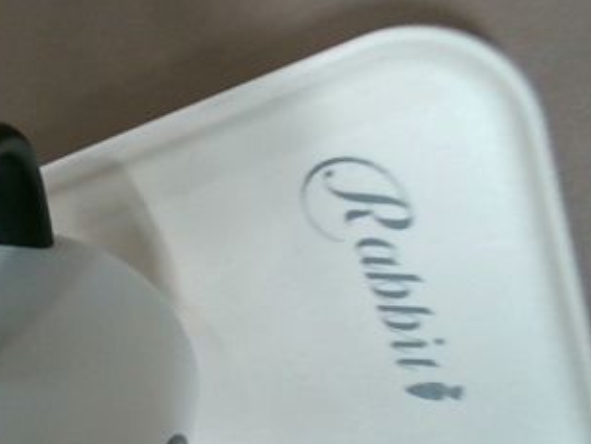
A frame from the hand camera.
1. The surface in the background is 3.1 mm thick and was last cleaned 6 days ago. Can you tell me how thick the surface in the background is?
3.1 mm thick
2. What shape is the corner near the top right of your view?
The corner is rounded.
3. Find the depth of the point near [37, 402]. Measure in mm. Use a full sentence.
The point near [37, 402] sits 125 mm from the camera.
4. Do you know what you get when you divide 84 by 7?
It's 12
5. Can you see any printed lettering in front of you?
Yes, there is dark, curly lettering in view.
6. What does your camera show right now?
I see a white tray with the word "Rabbit" printed on it, on a brown surface, with part of a pale rounded object and a black piece at the left.
